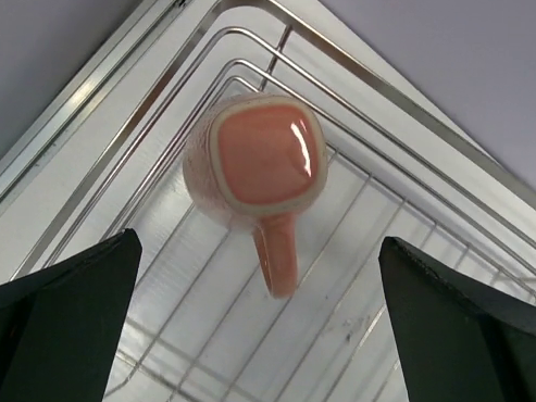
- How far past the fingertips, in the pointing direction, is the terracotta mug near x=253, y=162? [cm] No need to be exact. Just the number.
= 4
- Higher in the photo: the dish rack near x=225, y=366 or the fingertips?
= the fingertips
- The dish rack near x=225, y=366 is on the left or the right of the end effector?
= left
